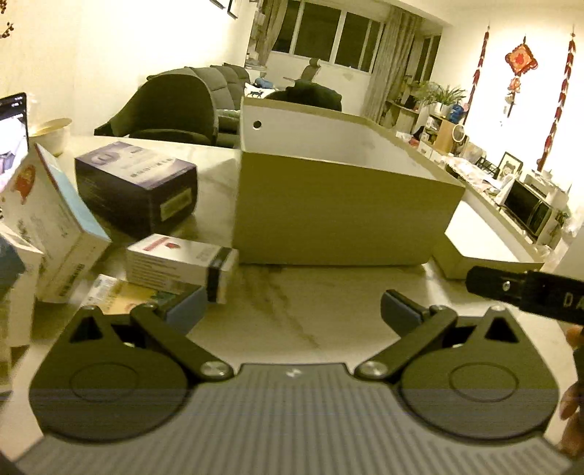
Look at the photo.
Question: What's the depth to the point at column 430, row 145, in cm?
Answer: 293.6 cm

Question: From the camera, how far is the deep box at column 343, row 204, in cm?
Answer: 22.6 cm

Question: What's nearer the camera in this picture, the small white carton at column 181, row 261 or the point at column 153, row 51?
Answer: the small white carton at column 181, row 261

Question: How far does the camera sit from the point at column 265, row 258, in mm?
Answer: 247 mm

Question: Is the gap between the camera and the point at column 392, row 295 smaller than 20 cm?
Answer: yes

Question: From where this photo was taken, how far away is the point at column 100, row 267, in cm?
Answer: 20.5 cm

